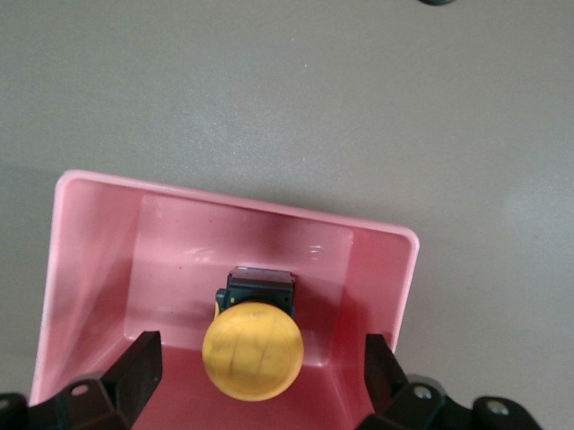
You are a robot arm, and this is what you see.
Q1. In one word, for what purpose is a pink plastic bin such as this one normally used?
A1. Storage

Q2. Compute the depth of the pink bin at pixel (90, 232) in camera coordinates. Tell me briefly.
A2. The camera is 151 millimetres from the pink bin at pixel (90, 232).

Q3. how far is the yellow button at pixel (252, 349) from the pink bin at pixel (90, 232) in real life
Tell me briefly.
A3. I'd say 88 millimetres.

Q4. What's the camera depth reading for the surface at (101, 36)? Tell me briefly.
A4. Somewhere near 191 millimetres.

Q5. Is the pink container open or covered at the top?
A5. Open at the top

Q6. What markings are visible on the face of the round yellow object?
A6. The face bears faint, darker lines and smudges.

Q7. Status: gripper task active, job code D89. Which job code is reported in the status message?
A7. The reported job code is D89.

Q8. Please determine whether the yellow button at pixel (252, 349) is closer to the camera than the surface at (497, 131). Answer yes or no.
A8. Yes

